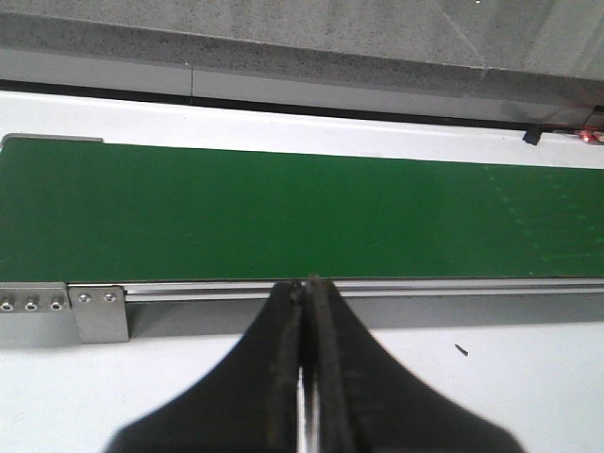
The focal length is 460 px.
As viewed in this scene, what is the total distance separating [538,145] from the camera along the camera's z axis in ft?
2.233

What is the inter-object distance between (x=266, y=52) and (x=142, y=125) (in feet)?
0.553

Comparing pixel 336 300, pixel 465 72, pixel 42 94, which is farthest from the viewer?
pixel 465 72

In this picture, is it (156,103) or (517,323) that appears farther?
(156,103)

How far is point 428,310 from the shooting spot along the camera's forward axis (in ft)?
1.399

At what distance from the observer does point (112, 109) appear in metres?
0.552

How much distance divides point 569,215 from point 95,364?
43.5 cm

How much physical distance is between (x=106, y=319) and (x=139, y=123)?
0.284m

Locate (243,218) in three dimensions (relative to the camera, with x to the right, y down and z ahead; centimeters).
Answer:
(-4.7, 1.0, 37.1)

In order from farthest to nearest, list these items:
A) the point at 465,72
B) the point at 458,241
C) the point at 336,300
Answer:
1. the point at 465,72
2. the point at 458,241
3. the point at 336,300

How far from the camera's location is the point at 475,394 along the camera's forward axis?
374mm

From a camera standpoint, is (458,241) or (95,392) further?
(458,241)

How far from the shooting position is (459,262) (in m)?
0.377

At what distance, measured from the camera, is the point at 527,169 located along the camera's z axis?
49.6cm

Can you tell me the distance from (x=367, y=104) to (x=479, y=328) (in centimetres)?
33.8

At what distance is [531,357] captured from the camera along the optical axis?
410 mm

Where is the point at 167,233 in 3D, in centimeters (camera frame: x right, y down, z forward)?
(-10.1, 2.1, 34.6)

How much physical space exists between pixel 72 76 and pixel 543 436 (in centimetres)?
59.3

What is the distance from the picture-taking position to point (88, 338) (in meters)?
0.339

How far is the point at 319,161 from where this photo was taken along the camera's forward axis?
17.43 inches

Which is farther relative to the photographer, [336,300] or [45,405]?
[45,405]

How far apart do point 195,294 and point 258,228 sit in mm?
72

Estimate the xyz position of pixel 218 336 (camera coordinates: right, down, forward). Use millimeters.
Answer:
(-67, 104, 369)
